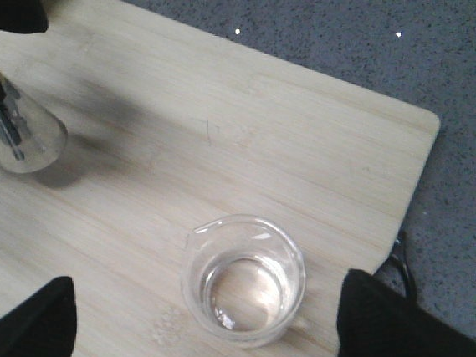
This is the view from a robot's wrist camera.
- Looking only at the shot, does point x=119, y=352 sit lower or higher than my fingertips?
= Lower.
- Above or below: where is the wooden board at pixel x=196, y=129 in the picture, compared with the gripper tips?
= Above.
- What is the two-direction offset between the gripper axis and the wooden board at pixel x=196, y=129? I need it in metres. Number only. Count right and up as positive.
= [-0.008, 0.017]
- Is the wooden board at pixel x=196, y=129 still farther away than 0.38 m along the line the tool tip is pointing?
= No.
